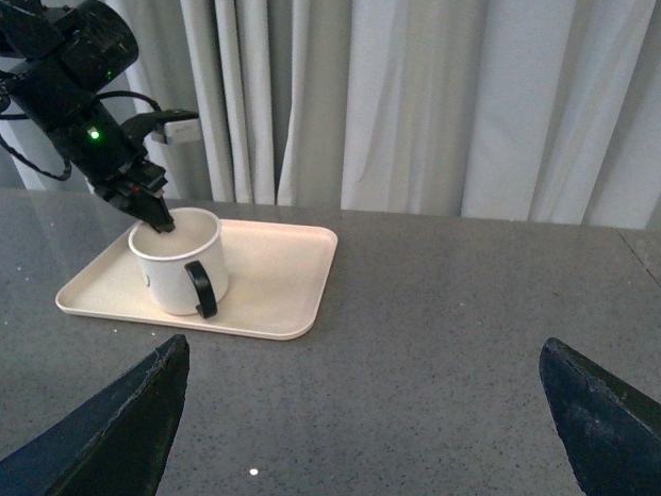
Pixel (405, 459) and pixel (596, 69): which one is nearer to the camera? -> pixel (405, 459)
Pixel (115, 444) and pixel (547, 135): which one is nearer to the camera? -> pixel (115, 444)
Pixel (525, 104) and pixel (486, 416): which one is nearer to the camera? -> pixel (486, 416)
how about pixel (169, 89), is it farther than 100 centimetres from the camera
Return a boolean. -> false
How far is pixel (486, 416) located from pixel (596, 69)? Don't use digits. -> forty-three centimetres
